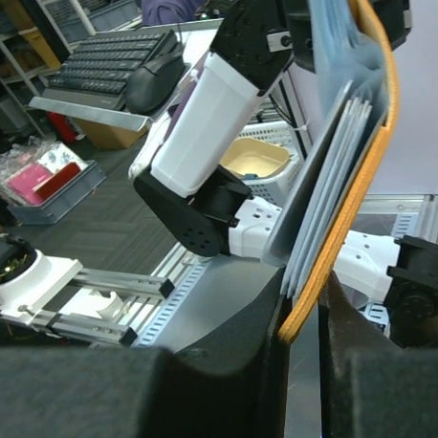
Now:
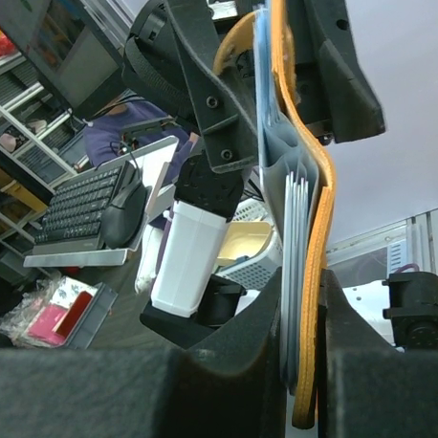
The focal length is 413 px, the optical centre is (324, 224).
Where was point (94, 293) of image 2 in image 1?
[83, 167]
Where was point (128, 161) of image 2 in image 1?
[173, 31]
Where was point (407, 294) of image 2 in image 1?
[416, 260]
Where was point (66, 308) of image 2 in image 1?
[52, 172]
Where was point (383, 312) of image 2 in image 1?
[388, 268]
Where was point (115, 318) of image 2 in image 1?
[97, 199]
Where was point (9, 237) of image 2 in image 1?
[13, 83]
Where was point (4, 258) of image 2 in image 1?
[2, 103]
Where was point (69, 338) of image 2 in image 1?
[47, 202]
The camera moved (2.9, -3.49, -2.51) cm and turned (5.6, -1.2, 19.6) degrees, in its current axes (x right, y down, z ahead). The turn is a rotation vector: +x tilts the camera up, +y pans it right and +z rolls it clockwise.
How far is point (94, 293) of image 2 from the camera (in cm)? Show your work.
In image 1: (83, 167)
Lens distortion: small
Without the rotation = (83, 167) rotated by (-5.6, 1.2, -19.6) degrees = (96, 289)
Disparity in y = 289 − 293 = -4 px, too small to triangulate
Depth by eye ≈ 333.7 cm
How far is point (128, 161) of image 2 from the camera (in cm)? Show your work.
In image 1: (173, 31)
Lens distortion: small
Without the rotation = (173, 31) rotated by (-5.6, 1.2, -19.6) degrees = (141, 136)
Disparity in y = 136 − 161 = -25 px
Pixels from centre = 136 − 224 = -88 px
Depth = (focal length × move down − pixels from centre × move ahead) ÷ disparity = (413 × (-3.49) − (-88) × (-2.51)) ÷ (-25) = (-1441.37 − 220.88) ÷ (-25) = -1662.25 ÷ (-25) = 66.5 cm
